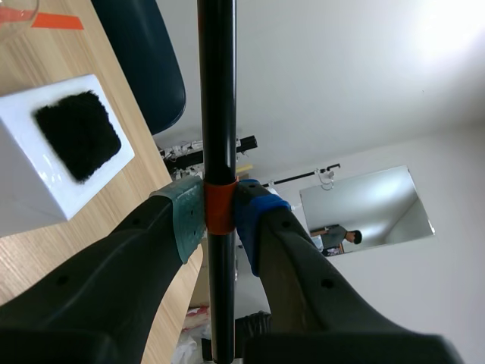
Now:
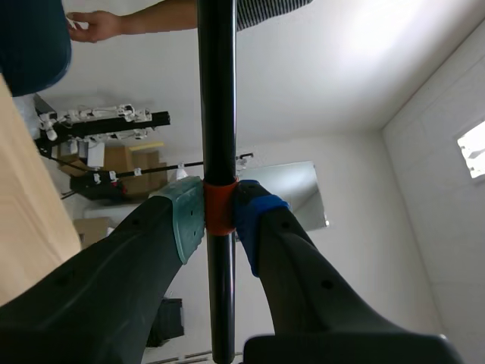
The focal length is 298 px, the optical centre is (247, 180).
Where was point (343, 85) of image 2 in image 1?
[431, 80]
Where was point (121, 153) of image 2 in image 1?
hidden
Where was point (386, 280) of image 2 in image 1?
out of view
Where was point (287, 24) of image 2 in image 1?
[359, 33]
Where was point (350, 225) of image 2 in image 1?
[462, 232]
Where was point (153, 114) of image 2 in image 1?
[241, 140]
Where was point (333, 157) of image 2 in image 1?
[430, 159]
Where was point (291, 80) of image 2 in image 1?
[371, 86]
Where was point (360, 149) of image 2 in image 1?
[462, 146]
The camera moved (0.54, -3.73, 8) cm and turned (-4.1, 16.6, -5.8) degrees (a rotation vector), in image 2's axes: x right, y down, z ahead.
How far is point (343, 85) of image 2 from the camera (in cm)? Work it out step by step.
Match in image 1: (431, 80)
Lens distortion: small
Corrected for the turn = (431, 80) rotated by (4.1, -16.6, 5.8) degrees = (339, 83)
Disparity in x = 339 - 343 = -4 px, too small to triangulate
Estimated depth ~ 199.4 cm
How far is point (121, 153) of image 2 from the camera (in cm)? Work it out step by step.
Match in image 1: hidden, so can't triangulate
Estimated depth ~ 219.2 cm
